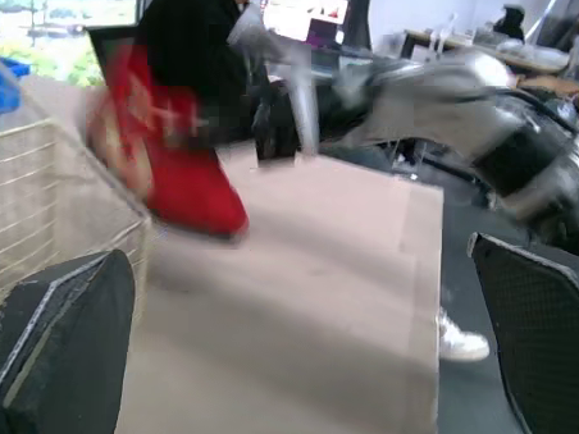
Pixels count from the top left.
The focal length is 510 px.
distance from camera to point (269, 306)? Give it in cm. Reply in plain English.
I'd estimate 39.9 cm.
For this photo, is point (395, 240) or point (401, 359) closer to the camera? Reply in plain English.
That's point (401, 359).
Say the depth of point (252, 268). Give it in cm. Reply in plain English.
About 44.2 cm.
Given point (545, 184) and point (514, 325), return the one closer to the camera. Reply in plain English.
It's point (514, 325).
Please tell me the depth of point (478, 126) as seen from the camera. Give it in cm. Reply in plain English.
The camera is 34.6 cm from point (478, 126).
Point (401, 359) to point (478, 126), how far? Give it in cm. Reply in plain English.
Best guess: 17.3 cm.
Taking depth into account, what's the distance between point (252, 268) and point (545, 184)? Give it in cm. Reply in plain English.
Somewhere around 22.9 cm.
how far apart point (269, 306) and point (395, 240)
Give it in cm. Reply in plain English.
They're about 19.8 cm apart.
